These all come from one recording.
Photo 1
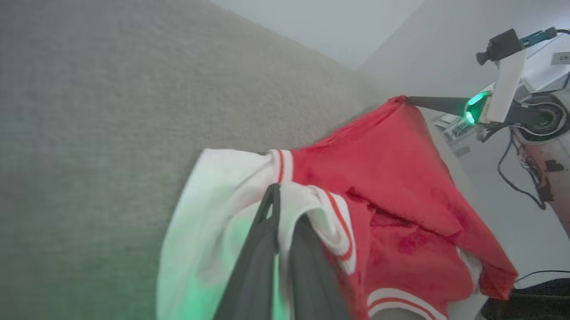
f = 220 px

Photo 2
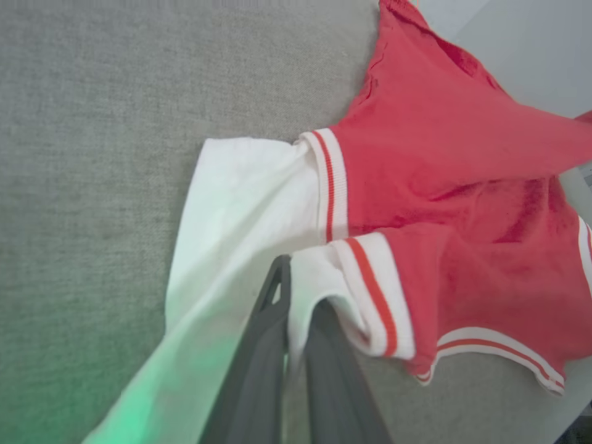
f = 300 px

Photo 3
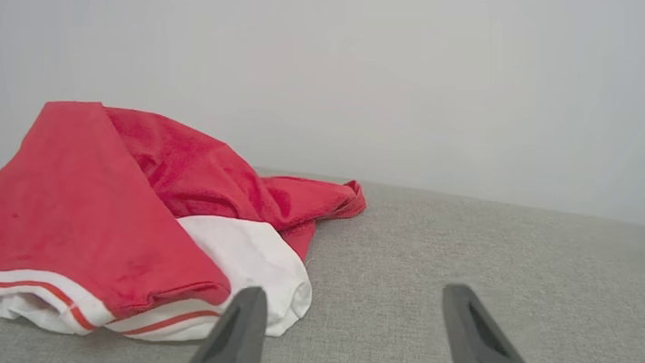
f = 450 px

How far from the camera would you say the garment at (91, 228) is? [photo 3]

23.6 cm.

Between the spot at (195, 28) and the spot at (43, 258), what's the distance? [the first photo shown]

22.0 cm.

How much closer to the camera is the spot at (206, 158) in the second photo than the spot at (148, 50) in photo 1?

5.1 cm.

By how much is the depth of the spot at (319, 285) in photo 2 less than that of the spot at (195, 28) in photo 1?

14.0 cm.

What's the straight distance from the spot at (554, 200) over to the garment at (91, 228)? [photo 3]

62.4 cm.

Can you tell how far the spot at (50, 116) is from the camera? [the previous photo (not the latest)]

10.5 cm.

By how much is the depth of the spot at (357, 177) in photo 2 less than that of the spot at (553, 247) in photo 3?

19.0 cm.

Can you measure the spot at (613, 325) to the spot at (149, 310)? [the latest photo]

27.7 cm.

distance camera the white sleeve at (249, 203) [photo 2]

12.5 cm.

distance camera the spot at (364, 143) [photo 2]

15.7 cm.

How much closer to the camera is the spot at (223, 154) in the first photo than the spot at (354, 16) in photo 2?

8.5 cm.

